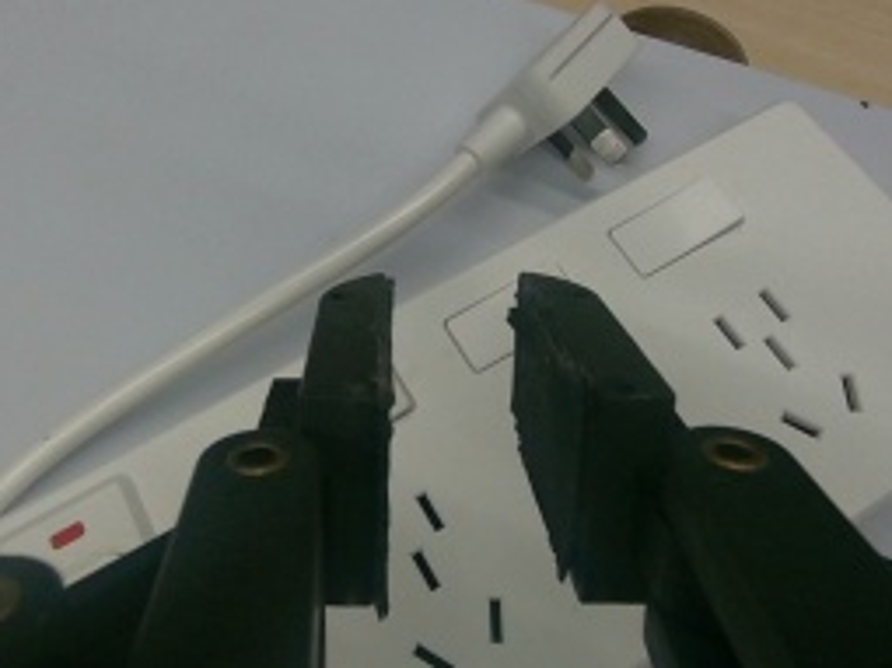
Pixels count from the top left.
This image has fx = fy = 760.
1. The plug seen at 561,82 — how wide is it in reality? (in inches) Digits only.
0.6
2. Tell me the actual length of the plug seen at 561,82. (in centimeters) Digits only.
4.8
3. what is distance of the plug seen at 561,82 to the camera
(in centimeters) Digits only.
17.8
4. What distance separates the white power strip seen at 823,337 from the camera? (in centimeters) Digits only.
15.9
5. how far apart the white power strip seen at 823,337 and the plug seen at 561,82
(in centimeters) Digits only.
8.0
